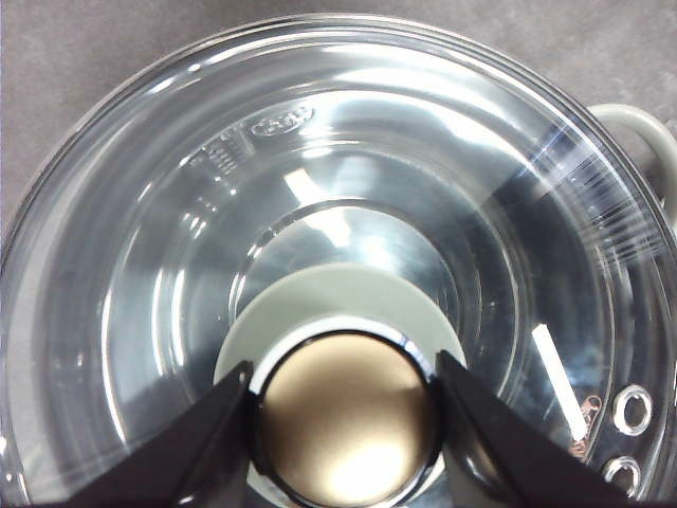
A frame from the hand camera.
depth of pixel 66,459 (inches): 7
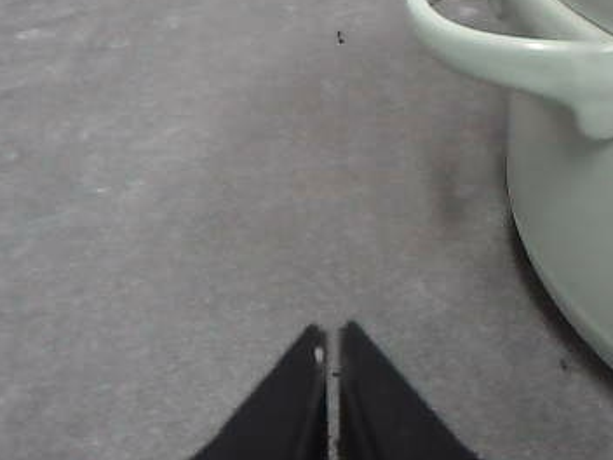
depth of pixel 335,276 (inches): 12
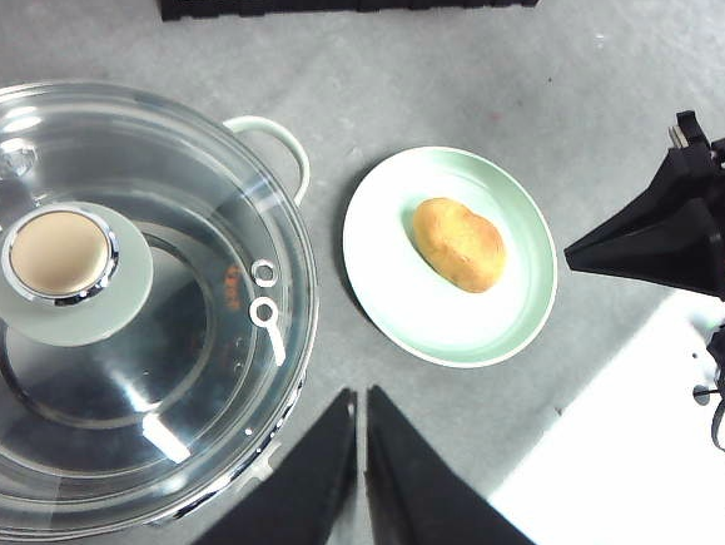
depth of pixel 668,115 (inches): 26
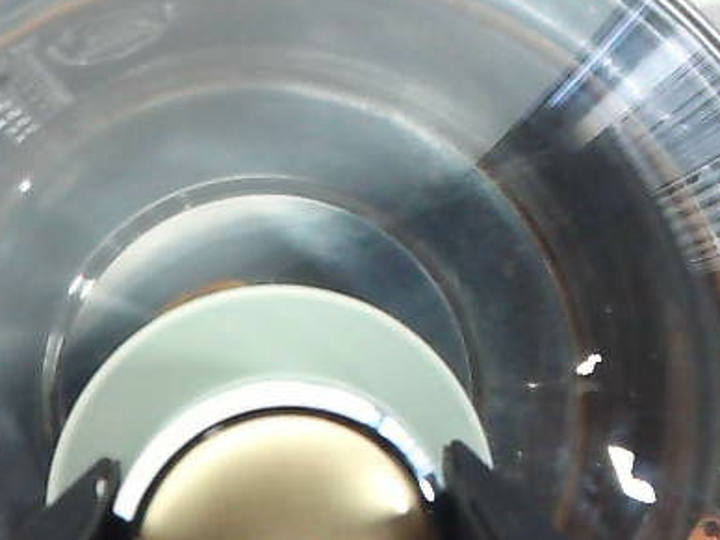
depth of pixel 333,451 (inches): 4
